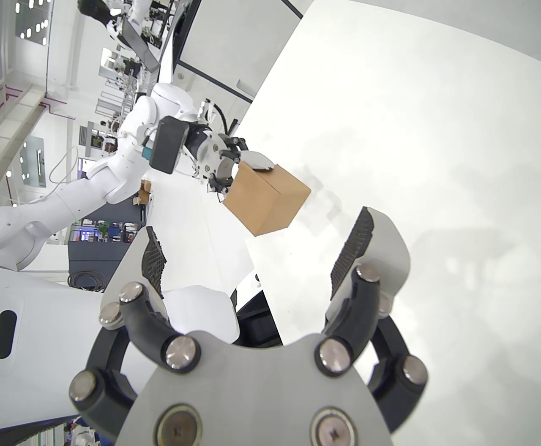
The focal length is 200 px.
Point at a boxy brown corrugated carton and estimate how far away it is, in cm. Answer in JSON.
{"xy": [265, 202], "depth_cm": 27.5}
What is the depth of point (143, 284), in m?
0.084
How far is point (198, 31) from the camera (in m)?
0.653
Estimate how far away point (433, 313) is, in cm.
25.5
